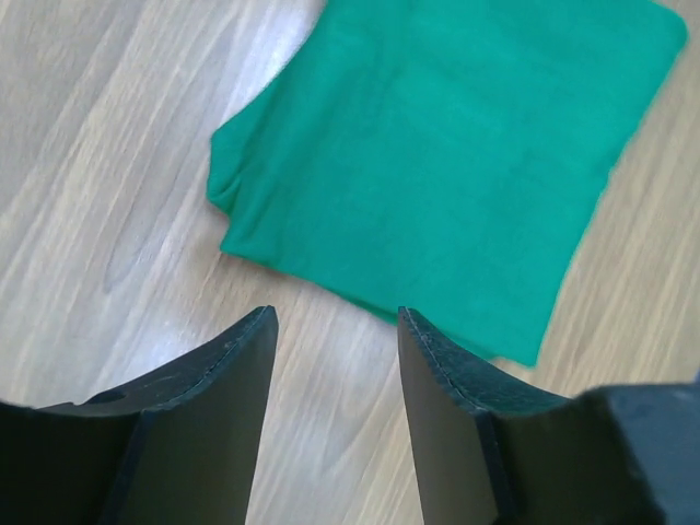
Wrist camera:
[request] How far must the end effector move forward until its tips are level with the green cloth at column 427, row 158?
a. 4.2in
b. 2.7in
c. 1.8in
[reply] a. 4.2in
[request] Determine whether the gripper is lined up with the green cloth at column 427, row 158 to a tolerance of 0.86in.
a. No
b. Yes
[reply] a. No
